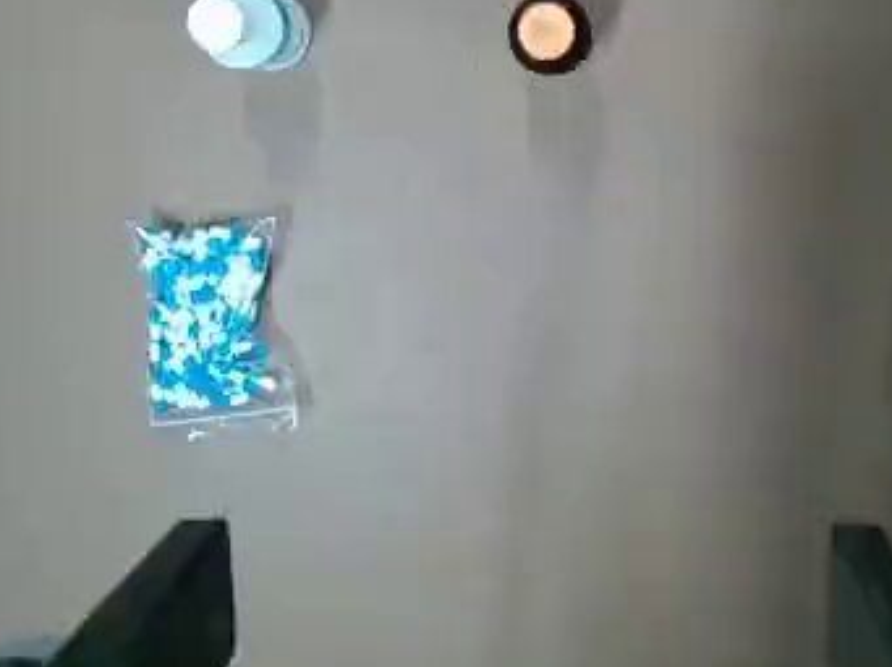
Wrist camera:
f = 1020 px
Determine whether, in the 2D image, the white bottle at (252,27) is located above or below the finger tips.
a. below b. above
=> b
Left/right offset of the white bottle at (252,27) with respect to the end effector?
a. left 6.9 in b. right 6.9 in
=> a
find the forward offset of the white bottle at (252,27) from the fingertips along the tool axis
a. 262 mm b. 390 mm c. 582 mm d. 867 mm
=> b
